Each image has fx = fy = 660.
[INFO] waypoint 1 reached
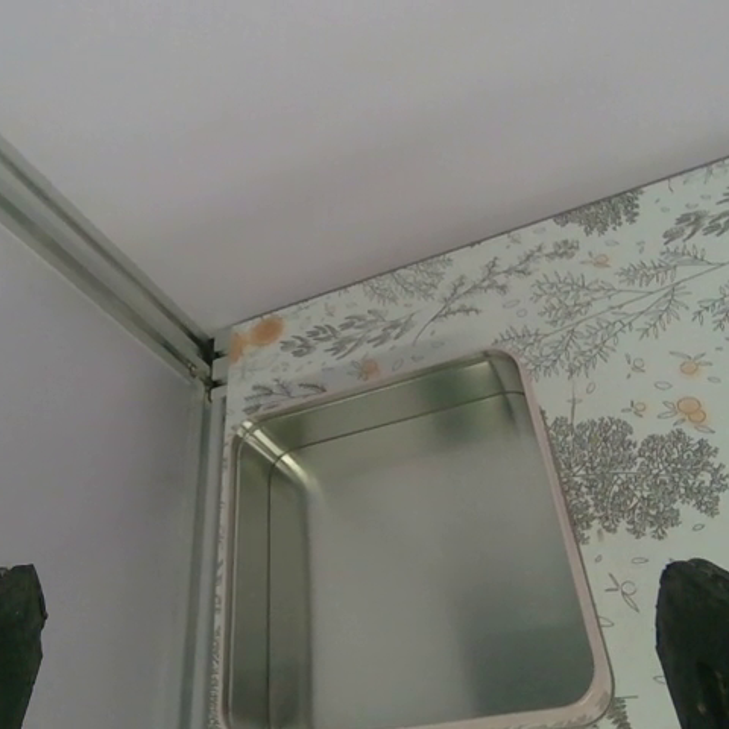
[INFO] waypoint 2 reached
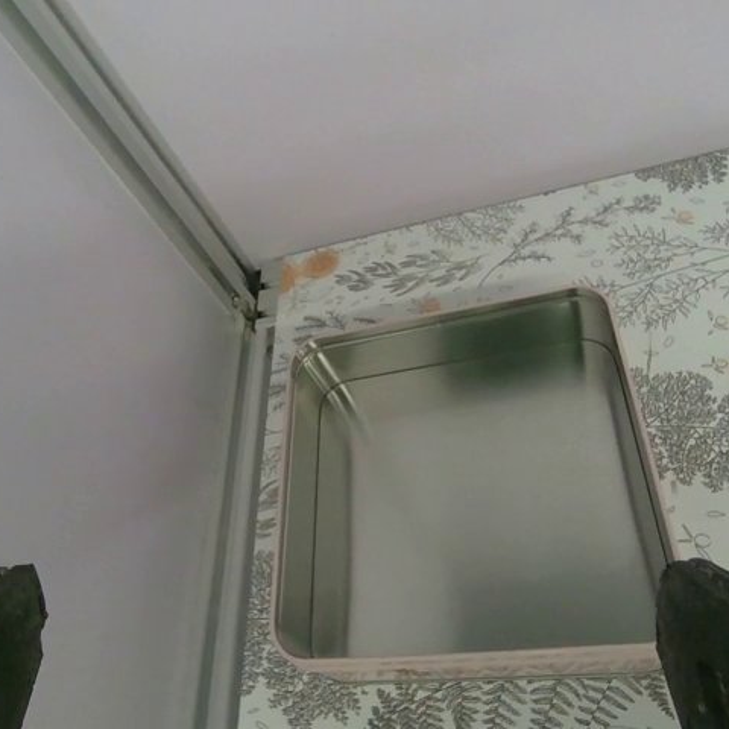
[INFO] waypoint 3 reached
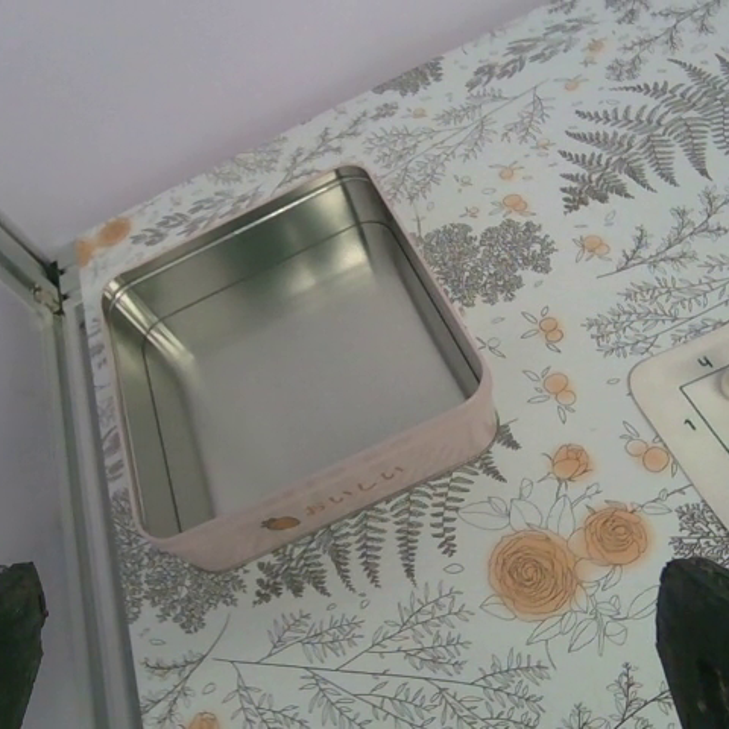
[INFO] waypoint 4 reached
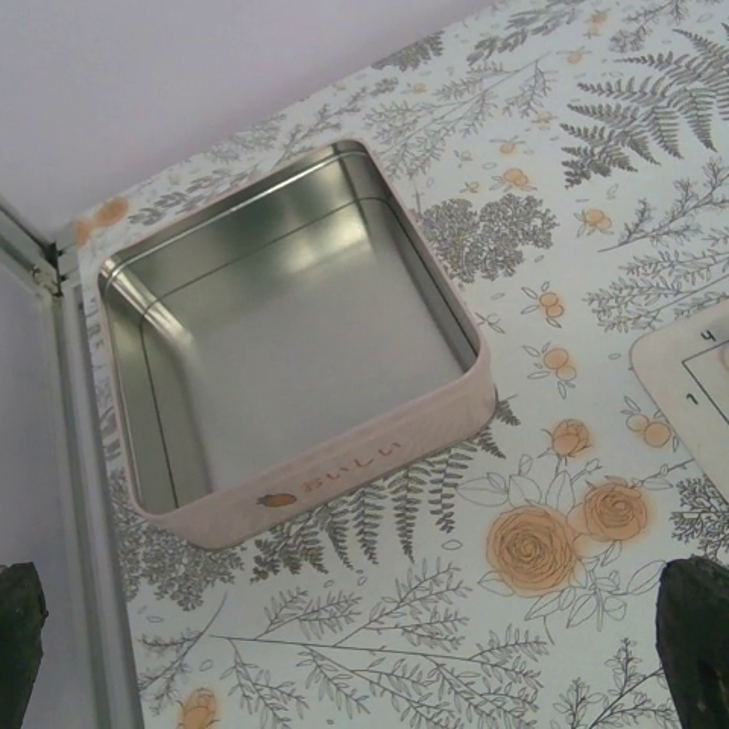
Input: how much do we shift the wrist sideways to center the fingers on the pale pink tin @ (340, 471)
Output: left by 0.001 m
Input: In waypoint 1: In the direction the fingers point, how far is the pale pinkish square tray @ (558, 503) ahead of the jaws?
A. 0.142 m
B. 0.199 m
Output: B
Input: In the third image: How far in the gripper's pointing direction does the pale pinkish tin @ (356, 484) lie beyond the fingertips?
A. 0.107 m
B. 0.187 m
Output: B
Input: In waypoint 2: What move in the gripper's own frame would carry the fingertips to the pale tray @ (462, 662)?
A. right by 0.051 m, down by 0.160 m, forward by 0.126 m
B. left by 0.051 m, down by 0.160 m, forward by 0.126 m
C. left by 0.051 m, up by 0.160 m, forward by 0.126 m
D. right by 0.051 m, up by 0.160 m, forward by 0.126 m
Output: A
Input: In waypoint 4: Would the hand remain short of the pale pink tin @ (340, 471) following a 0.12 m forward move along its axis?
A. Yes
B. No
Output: A
